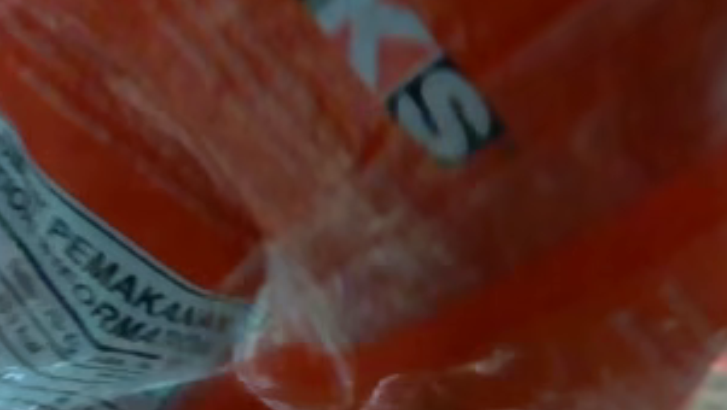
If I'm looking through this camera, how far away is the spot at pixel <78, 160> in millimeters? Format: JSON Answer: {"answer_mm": 74}
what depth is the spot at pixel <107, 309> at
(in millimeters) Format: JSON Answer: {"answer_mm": 76}
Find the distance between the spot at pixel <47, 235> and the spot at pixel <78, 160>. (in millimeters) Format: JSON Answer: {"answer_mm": 8}
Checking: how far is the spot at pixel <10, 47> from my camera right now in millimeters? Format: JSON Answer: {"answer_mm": 73}
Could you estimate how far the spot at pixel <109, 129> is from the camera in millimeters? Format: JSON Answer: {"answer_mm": 74}
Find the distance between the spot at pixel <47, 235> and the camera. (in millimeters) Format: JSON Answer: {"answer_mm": 74}
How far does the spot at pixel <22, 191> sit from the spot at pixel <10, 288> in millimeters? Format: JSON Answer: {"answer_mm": 10}
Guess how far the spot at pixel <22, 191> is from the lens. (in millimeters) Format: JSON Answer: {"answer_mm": 74}
